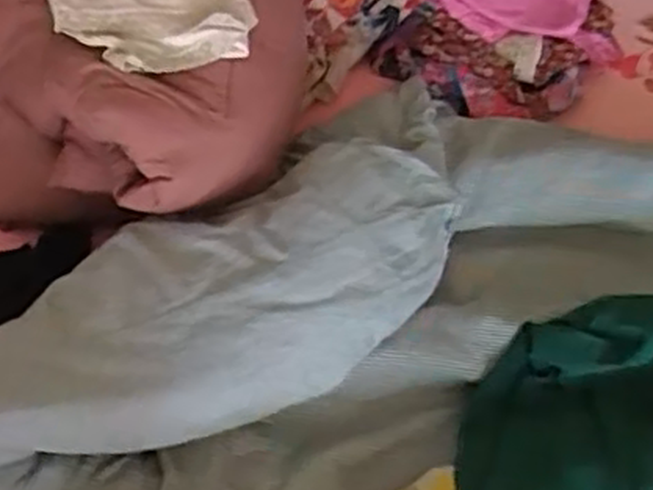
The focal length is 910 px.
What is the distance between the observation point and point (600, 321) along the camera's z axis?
729 mm

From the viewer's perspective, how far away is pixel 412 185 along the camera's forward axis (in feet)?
2.47

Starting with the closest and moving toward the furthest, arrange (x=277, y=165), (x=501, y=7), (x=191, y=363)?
(x=191, y=363) < (x=277, y=165) < (x=501, y=7)

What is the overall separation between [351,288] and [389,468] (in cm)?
14.3

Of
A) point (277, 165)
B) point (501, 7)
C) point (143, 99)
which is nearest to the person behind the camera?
point (143, 99)

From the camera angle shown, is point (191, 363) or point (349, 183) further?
point (349, 183)

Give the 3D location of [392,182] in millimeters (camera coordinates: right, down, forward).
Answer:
(54, -52, 745)

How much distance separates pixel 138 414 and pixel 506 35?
592mm

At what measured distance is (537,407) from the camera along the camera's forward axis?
71.2 cm

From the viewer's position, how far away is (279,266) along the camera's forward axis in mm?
681

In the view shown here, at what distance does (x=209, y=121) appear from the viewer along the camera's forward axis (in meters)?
0.73

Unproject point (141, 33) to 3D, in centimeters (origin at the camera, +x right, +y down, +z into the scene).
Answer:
(-15.3, -17.4, 73.9)

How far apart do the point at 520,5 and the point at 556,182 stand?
0.28 meters

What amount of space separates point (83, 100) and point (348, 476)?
13.90 inches

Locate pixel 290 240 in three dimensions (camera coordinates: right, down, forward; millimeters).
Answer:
(-28, -4, 695)

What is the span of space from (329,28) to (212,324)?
0.41 meters

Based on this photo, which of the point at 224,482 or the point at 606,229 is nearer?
the point at 224,482

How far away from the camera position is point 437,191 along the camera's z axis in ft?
2.50

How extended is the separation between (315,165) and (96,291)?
20.1 cm

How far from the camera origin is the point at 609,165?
33.03 inches

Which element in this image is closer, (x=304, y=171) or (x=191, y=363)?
(x=191, y=363)

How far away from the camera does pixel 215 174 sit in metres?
0.73

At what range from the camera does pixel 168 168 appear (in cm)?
70.2
